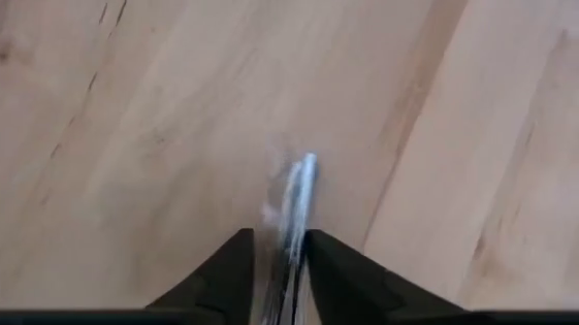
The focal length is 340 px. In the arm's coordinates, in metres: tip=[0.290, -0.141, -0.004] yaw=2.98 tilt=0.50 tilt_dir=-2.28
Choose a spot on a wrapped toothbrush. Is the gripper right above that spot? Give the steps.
Wrapped toothbrush: pixel (292, 223)
Spot straight below the gripper: (281, 246)
Error right in the image ≈ 0.004 m
Error up in the image ≈ 0.008 m
Image right, in the arm's axes = (cos(yaw), sin(yaw)) = (cos(2.98), sin(2.98)) = (-0.987, 0.161)
Image up, in the arm's axes = (-sin(yaw), cos(yaw)) = (-0.161, -0.987)
Move = error right * image right + error up * image up = 0.004 * (-0.987, 0.161) + 0.008 * (-0.161, -0.987) = (-0.005, -0.007) m
Target = tip + move = (0.290, -0.141) + (-0.005, -0.007) = (0.285, -0.148) m
Length of the move = sqrt((-0.005)^2 + (-0.007)^2) = 0.009 m
Lined up (within 0.02 m)? 0.009 < 0.02, so yes
